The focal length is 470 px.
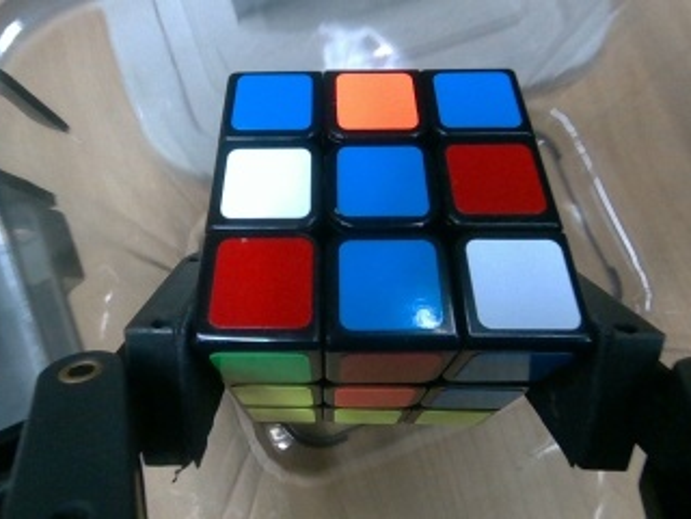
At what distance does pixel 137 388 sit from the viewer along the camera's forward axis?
0.069m

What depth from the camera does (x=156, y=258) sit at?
0.207 m

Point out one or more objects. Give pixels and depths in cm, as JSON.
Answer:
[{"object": "puzzle cube", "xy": [383, 230], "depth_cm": 7.8}]

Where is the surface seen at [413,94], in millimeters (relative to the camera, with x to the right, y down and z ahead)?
(13, -32, 92)

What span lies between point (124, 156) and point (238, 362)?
6.91 inches

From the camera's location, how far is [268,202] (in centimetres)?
7.9

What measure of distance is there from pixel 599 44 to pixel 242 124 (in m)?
0.240

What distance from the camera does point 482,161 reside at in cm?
8.5

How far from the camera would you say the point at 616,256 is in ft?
0.769

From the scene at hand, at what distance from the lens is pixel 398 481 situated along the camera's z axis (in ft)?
0.674

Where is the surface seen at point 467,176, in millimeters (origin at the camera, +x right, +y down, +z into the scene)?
(21, -14, 83)

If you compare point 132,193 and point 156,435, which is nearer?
point 156,435

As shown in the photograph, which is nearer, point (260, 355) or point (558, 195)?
point (260, 355)

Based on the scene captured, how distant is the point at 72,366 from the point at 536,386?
76mm

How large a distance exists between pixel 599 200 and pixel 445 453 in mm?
143

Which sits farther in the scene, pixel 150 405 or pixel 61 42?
pixel 61 42

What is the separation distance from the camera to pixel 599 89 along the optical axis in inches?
9.74

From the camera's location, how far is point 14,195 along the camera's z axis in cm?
20.3
